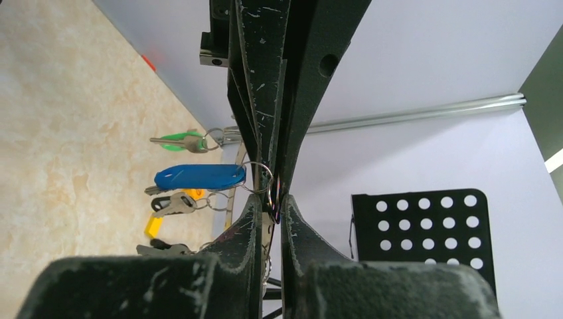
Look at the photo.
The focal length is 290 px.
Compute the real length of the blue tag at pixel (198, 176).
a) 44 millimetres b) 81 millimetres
a) 44 millimetres
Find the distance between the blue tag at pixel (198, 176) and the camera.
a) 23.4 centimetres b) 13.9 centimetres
b) 13.9 centimetres
